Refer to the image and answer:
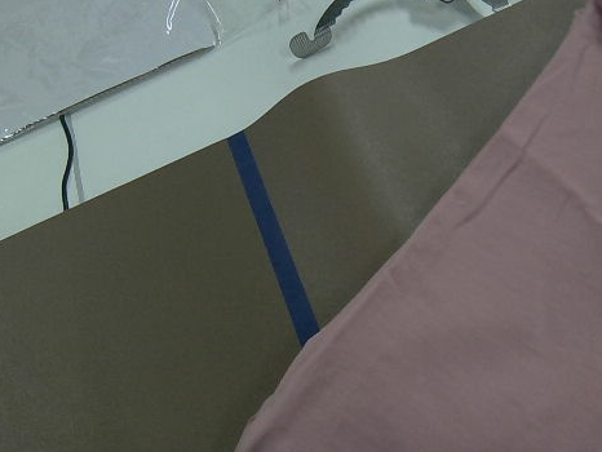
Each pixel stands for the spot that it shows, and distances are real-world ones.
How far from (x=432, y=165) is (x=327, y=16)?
9.53 inches

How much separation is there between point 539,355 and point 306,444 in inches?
3.78

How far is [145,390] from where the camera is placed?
0.265m

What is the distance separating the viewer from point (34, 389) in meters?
0.282

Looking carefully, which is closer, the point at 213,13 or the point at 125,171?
the point at 125,171

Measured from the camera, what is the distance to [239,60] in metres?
0.504

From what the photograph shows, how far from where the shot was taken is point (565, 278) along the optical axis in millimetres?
235

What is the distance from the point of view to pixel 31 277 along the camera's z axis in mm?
314

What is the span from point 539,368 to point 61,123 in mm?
444

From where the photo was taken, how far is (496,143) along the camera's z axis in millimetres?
274

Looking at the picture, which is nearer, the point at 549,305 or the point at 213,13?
the point at 549,305

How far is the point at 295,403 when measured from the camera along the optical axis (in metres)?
0.243

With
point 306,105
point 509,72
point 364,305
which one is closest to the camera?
point 364,305

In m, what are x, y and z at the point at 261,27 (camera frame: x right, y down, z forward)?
(-0.033, -0.168, 0.514)

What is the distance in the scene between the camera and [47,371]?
0.934 ft

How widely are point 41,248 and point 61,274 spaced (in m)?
0.022

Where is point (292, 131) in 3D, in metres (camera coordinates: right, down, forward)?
(-0.004, -0.049, 0.310)

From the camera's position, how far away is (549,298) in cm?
23.3

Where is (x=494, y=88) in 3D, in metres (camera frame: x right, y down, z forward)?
(0.094, -0.067, 0.289)

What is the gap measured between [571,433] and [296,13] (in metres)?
0.408

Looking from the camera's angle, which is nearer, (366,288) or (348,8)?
(366,288)

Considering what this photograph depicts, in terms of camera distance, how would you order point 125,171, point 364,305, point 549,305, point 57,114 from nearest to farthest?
1. point 549,305
2. point 364,305
3. point 125,171
4. point 57,114

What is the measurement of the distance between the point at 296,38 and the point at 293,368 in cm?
30.3
